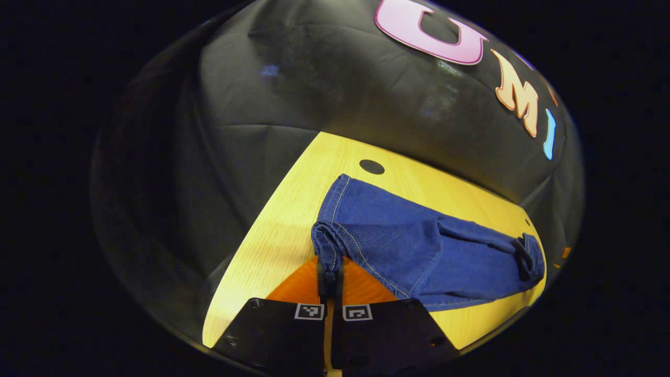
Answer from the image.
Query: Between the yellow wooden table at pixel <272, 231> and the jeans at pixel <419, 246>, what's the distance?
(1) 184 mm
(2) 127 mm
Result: 1
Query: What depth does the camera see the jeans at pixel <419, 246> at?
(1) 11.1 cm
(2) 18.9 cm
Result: 2
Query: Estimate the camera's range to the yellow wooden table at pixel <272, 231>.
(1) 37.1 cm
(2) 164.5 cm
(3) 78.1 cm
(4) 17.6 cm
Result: 4
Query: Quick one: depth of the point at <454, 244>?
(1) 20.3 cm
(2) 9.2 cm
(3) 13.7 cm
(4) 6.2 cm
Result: 1
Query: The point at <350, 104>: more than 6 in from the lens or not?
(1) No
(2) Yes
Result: 2
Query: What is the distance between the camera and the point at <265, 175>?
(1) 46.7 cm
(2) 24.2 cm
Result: 1
